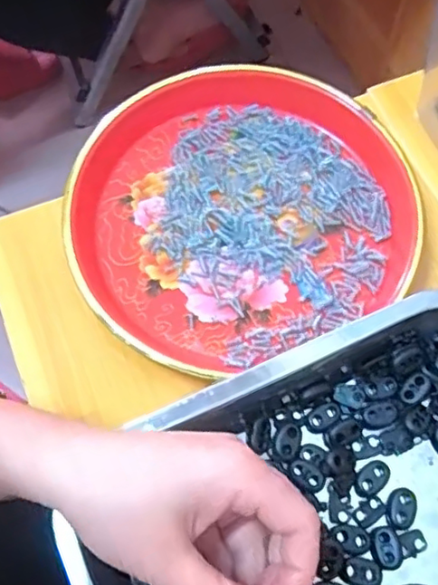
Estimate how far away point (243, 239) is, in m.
0.368
